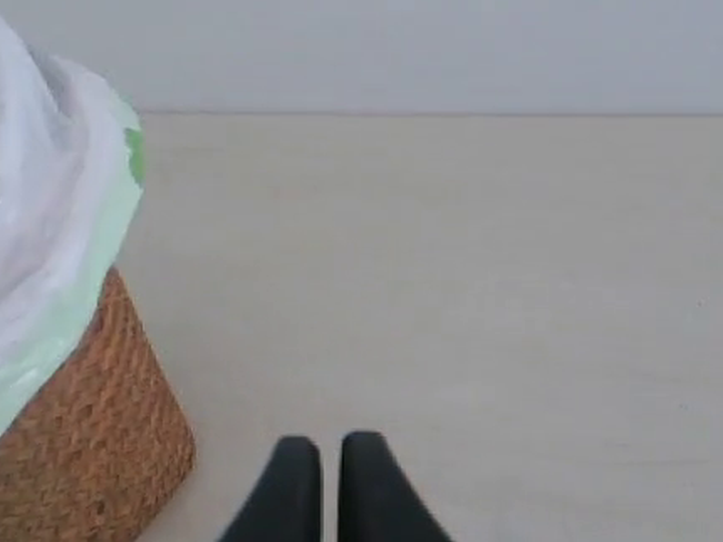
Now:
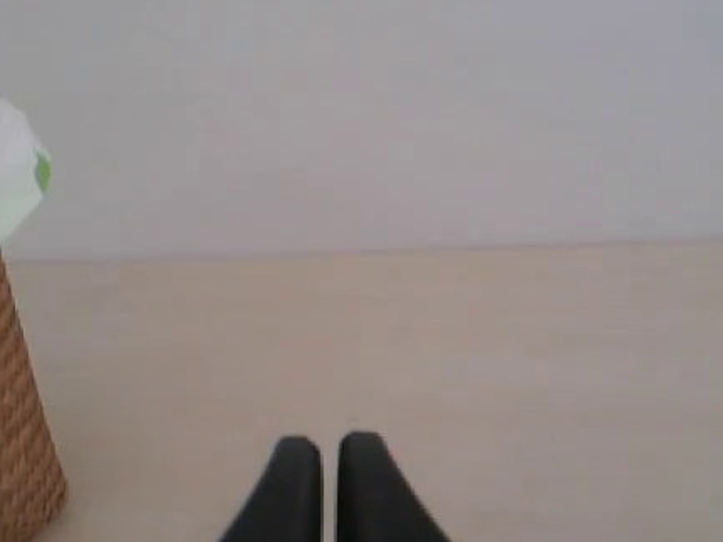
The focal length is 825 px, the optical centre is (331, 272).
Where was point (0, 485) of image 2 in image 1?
[141, 474]
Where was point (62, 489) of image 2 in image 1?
[191, 447]
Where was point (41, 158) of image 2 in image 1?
[132, 138]
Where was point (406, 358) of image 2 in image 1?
[521, 279]
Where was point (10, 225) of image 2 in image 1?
[119, 238]
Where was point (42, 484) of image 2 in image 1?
[175, 454]
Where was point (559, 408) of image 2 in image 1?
[695, 358]
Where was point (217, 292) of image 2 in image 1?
[304, 175]
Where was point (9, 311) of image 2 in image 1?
[123, 308]
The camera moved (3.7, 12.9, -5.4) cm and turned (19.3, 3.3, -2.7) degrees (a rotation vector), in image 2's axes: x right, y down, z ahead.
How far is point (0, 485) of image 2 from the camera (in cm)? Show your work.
Match in image 1: (141, 474)
Lens distortion: small
With the camera's turn undone = (141, 474) rotated by (-19.3, -3.3, 2.7) degrees = (37, 803)
Parallax in y = 803 - 485 = 318 px
Pixels from centre = 803 - 272 = 531 px
Depth = (focal length · move down - pixels from centre · move ahead) / parallax = (825 · 12.9 - 531 · (-5.4)) / 318 = (10642.5 - (-2867.4)) / 318 = 13509.9 / 318 = 42.5 cm
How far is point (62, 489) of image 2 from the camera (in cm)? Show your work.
Match in image 1: (191, 447)
Lens distortion: small
With the camera's turn undone = (191, 447) rotated by (-19.3, -3.3, 2.7) degrees = (100, 768)
Parallax in y = 768 - 489 = 279 px
Pixels from centre = 768 - 272 = 496 px
Depth = (focal length · move down - pixels from centre · move ahead) / parallax = (825 · 12.9 - 496 · (-5.4)) / 279 = (10642.5 - (-2678.4)) / 279 = 13320.9 / 279 = 47.7 cm
